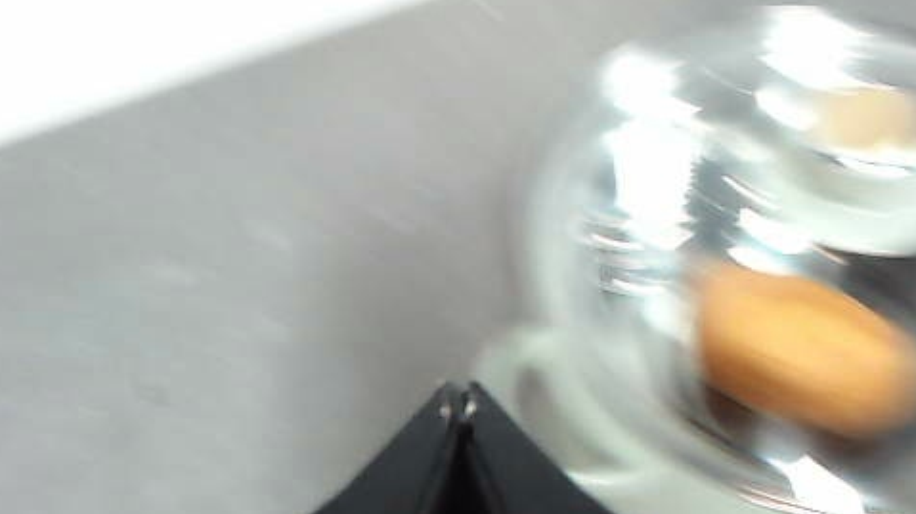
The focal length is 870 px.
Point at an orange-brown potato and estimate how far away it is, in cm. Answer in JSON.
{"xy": [807, 348], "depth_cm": 35.3}
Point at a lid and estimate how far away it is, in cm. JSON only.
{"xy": [677, 159], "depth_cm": 40.2}
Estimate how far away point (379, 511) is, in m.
0.091
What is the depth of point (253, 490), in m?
0.459
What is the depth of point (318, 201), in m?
0.587
